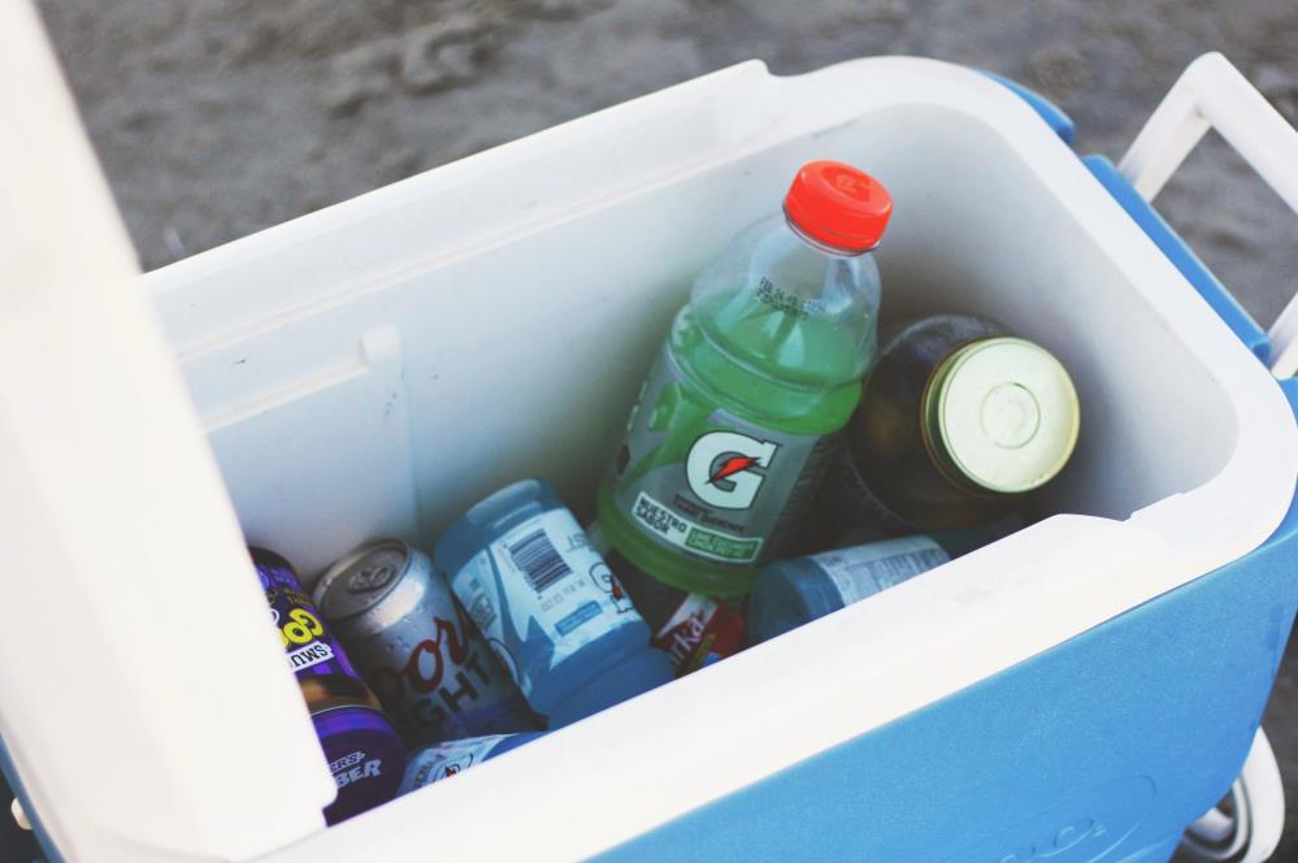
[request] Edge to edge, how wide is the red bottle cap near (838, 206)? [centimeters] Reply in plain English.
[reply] The red bottle cap near (838, 206) is roughly 4.5 centimeters across.
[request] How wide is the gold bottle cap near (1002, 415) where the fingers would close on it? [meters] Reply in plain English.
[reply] The physical width of the gold bottle cap near (1002, 415) comes out to 0.072 meters.
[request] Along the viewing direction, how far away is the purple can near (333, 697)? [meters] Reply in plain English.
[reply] The camera sees the purple can near (333, 697) at a depth of 0.813 meters.
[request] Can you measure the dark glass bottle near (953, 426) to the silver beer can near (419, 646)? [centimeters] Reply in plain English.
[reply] The actual distance between the dark glass bottle near (953, 426) and the silver beer can near (419, 646) is close to 26.7 centimeters.
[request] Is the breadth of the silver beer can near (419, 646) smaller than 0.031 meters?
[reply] No.
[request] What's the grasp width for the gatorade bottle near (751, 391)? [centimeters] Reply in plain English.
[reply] The width across the gatorade bottle near (751, 391) works out to 9.0 centimeters.
